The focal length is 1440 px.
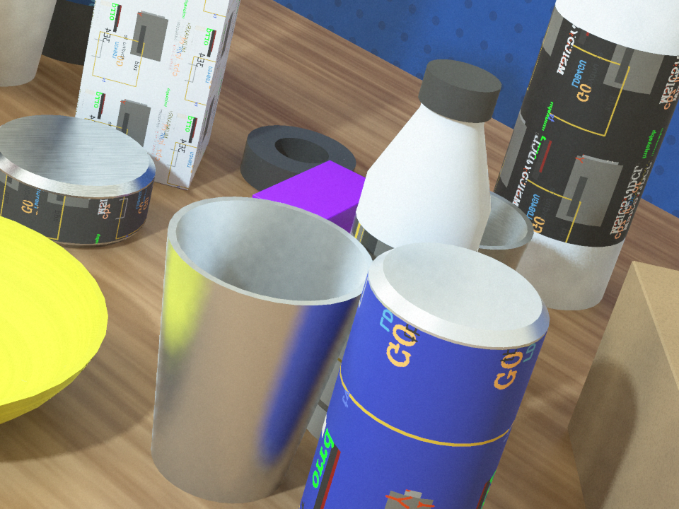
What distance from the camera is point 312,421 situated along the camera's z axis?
0.615 meters

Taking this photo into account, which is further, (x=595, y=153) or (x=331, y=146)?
(x=331, y=146)

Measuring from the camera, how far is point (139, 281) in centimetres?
69.3

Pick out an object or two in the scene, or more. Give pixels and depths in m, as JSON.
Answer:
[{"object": "cup", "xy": [247, 343], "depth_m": 0.516}]

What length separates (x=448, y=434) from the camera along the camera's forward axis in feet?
1.621

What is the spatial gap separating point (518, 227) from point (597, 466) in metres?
0.117

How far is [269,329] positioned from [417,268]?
0.187 feet

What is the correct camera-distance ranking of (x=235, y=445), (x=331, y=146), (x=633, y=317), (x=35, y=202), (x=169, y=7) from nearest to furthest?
(x=235, y=445) → (x=633, y=317) → (x=35, y=202) → (x=169, y=7) → (x=331, y=146)

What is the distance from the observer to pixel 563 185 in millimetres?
740

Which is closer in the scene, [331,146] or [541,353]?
[541,353]

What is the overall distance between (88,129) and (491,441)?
1.076 ft

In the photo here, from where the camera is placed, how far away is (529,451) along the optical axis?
2.121 ft

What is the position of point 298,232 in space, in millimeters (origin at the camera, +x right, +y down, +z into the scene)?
(-16, -9, 575)

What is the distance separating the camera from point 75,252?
0.702 m

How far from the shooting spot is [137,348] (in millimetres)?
642

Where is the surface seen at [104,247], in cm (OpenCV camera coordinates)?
(-11.7, -0.3, 71.3)

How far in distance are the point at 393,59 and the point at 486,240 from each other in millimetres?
727

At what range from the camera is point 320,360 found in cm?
53.3
